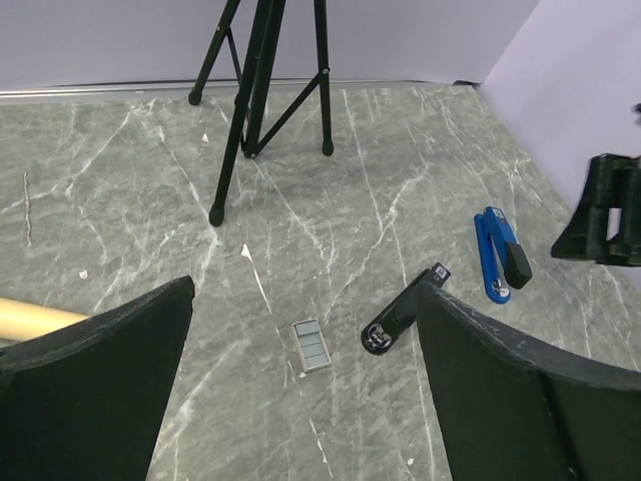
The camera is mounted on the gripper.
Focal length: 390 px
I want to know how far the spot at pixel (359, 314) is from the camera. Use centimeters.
The spot at pixel (359, 314) sits about 48.1 cm away.
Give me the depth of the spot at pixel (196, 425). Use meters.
It's about 0.371 m away.
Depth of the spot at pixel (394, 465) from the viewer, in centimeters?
Estimated at 40.0 cm.
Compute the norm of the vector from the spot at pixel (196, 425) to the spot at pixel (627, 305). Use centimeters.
Roughly 66.1 cm.
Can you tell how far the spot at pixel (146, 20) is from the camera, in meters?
0.532 m or so.
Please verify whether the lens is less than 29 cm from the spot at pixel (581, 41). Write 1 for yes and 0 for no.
0
